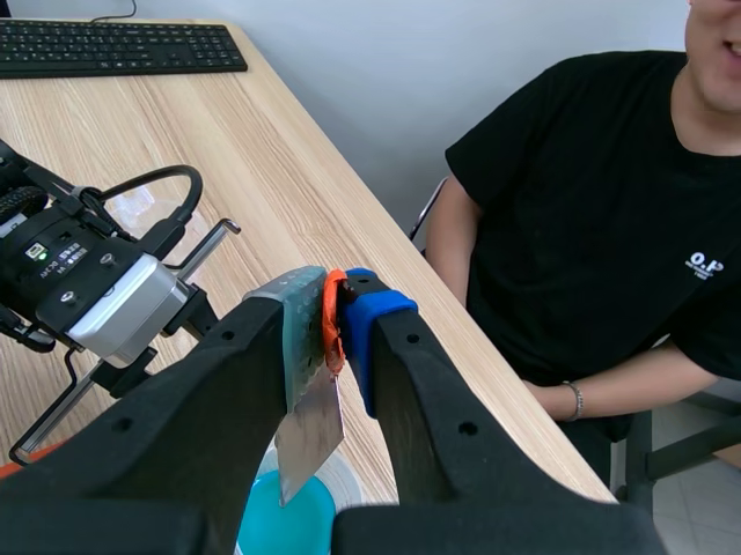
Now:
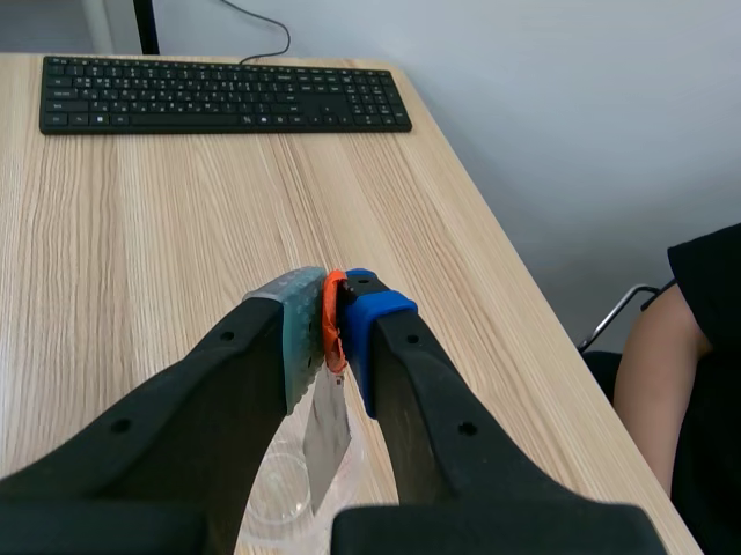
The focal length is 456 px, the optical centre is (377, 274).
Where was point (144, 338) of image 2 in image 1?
hidden
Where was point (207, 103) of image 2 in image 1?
[66, 53]
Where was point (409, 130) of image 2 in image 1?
[245, 69]
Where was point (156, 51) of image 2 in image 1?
[9, 15]
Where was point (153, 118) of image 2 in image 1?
[18, 65]
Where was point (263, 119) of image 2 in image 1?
[118, 64]
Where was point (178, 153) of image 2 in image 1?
[47, 92]
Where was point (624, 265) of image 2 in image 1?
[442, 171]
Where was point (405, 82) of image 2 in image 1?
[240, 33]
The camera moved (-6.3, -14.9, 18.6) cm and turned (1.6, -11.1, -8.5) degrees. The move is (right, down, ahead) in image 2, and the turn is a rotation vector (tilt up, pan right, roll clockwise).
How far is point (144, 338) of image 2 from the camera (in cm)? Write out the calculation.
Match in image 1: hidden, so can't triangulate
Estimated depth ≈ 36.3 cm
